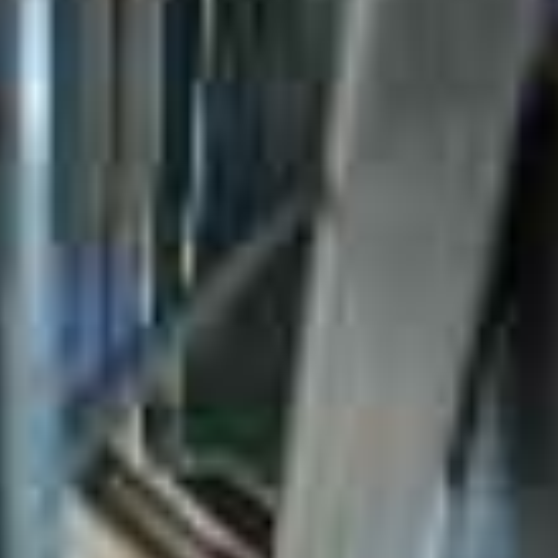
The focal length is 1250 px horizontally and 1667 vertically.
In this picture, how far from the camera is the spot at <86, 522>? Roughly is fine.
0.26 meters
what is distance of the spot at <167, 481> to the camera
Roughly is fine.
0.25 meters
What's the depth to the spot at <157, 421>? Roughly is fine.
0.25 meters
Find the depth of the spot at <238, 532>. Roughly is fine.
0.24 meters
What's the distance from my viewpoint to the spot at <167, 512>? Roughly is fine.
0.25 meters
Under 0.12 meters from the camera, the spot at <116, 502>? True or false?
false
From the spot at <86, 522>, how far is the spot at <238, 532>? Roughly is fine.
0.04 meters
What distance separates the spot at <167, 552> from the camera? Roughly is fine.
0.25 meters
